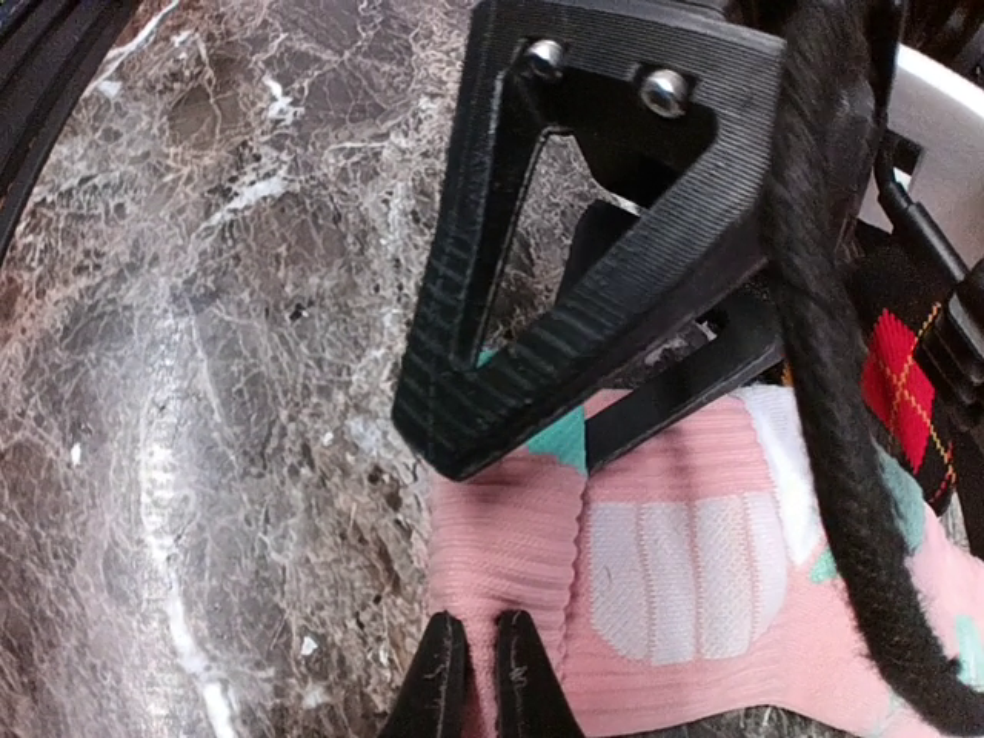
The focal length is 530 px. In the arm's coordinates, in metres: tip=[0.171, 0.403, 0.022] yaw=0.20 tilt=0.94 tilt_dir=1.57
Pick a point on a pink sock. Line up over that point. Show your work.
Pink sock: at (678, 585)
Spot straight below the gripper: (479, 636)
Offset right in the image ≈ 0.052 m
Offset up in the image ≈ 0.010 m
Image right, in the arm's axes = (cos(yaw), sin(yaw)) = (cos(0.20), sin(0.20)) = (0.980, 0.199)
Image up, in the arm's axes = (-sin(yaw), cos(yaw)) = (-0.199, 0.980)
Move = offset right × image right + offset up × image up = 0.052 × (0.980, 0.199) + 0.010 × (-0.199, 0.980) = (0.049, 0.020) m
New position = tip + move = (0.171, 0.403) + (0.049, 0.020) = (0.220, 0.423) m
Distance to move = √(0.049² + 0.020²) = 0.053 m
Already lined up (within 0.02 m)? 0.053 ≥ 0.02, so no
